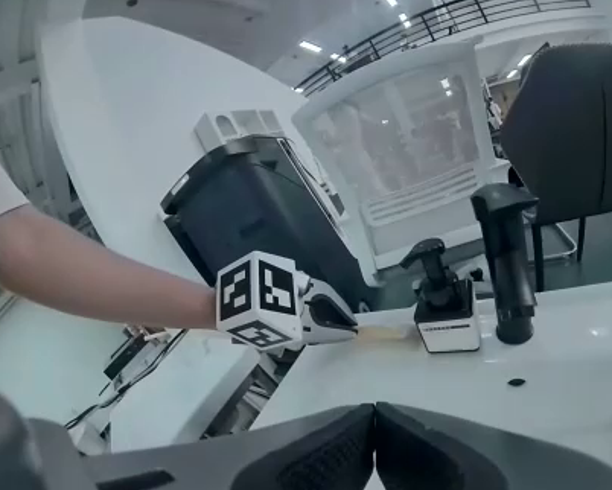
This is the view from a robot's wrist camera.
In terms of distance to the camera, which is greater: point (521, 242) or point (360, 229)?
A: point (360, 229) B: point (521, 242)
A
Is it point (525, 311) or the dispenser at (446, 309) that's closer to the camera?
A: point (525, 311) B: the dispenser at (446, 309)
A
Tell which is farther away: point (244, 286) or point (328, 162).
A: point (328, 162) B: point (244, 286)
A
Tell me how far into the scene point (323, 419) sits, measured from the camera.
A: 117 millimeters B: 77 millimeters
B
